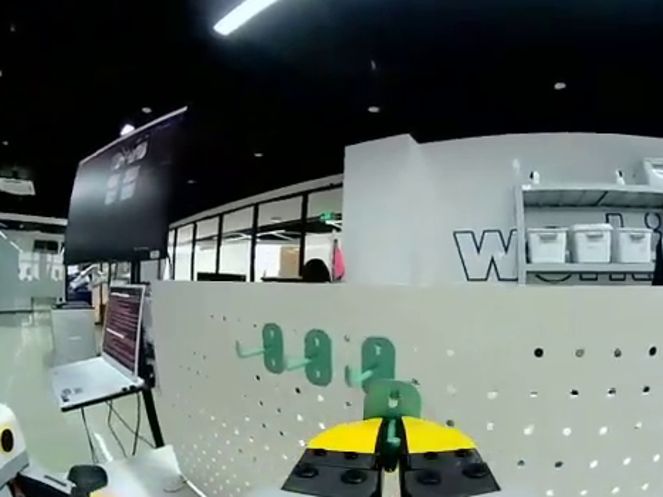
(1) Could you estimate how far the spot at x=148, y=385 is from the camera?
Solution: 64.5 cm from the camera.
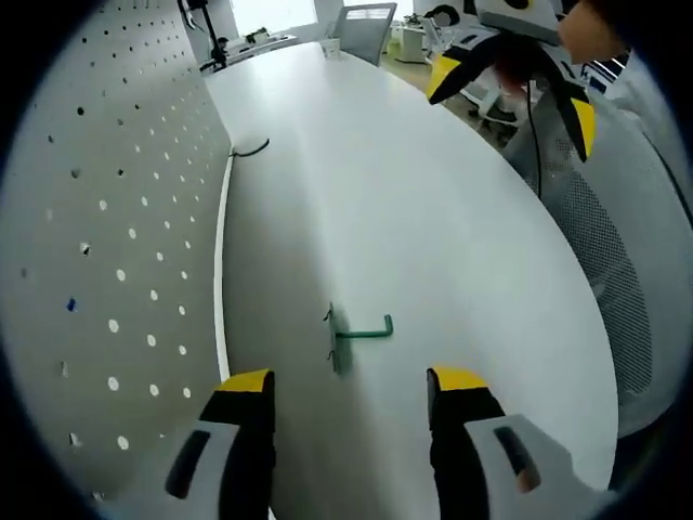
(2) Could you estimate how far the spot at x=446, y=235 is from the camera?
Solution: 18.3 cm from the camera.
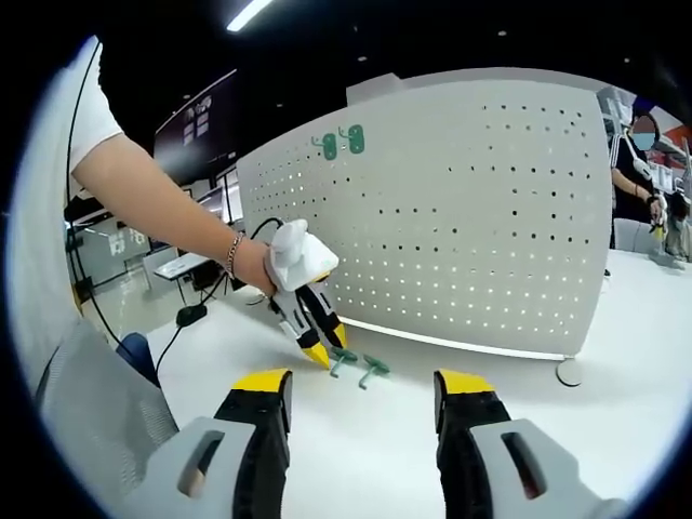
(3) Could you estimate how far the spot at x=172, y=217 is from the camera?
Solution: 20.5 cm from the camera.
